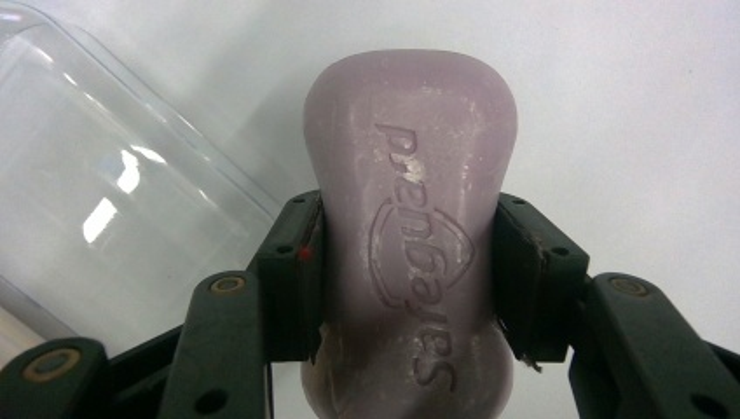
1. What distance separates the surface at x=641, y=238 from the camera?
16.0 centimeters
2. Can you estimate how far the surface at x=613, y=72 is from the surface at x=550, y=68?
2.6 centimeters
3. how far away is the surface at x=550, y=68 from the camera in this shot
14.8 centimeters
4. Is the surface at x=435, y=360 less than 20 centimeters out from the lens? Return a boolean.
true
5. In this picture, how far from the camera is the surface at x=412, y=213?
7.8 centimeters
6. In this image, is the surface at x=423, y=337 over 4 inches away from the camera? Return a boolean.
false
